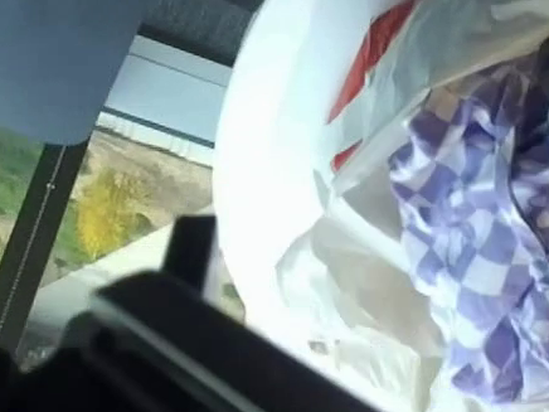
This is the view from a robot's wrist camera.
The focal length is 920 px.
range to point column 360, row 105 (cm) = 47.3
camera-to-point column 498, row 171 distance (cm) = 41.2
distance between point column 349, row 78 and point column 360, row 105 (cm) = 1.5
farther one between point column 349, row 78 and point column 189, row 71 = point column 189, row 71
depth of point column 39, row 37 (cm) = 37.9
